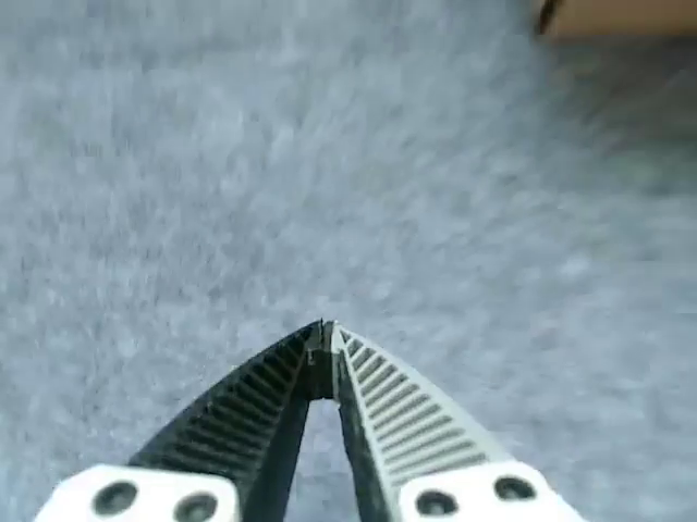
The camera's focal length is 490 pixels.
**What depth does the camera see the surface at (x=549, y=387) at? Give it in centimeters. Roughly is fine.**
15 cm.

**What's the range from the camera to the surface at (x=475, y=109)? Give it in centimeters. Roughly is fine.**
15 cm.

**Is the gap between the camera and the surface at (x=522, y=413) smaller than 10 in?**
Yes.

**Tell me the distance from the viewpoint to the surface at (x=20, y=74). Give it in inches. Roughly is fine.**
6 in.

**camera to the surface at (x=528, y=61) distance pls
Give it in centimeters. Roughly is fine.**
15 cm.

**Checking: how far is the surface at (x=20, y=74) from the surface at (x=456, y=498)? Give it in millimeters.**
181 mm.

